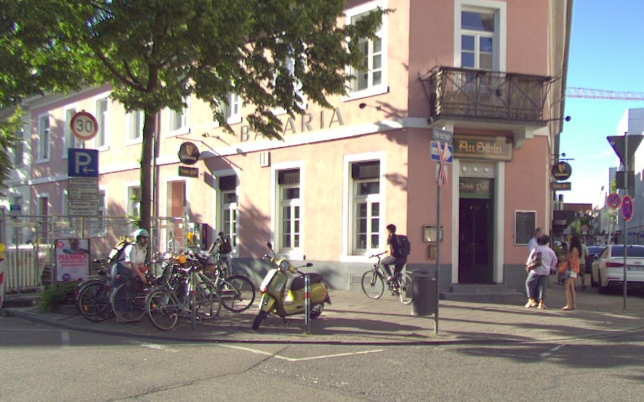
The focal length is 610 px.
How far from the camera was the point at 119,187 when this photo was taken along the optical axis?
81.8ft

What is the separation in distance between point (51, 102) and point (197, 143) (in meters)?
12.8

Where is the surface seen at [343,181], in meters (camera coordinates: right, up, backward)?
(0.60, 0.51, -16.32)

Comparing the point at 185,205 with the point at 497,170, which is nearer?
the point at 497,170

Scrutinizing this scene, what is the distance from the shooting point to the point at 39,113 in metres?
31.4

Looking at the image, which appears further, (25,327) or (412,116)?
(412,116)

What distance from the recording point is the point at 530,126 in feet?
48.6

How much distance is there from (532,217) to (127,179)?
53.2ft

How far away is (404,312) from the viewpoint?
40.4 feet

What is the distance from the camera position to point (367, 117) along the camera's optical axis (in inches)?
624

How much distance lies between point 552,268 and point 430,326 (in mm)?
4238

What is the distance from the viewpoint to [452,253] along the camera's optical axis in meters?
14.9

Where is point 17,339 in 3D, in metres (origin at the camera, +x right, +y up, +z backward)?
(-4.46, -2.00, -9.12)

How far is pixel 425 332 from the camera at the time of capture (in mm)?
9942

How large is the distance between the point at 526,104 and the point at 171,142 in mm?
13018

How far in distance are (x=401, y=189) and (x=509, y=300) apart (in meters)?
3.82

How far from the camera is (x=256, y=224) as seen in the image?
18.9 metres

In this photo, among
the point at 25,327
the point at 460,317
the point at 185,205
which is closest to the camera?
the point at 25,327

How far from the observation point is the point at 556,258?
43.1 ft

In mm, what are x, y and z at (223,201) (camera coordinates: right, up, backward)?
(-3283, -33, -20586)

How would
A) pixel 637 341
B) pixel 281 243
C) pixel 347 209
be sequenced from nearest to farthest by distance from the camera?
pixel 637 341 < pixel 347 209 < pixel 281 243

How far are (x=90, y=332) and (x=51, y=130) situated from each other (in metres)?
22.7
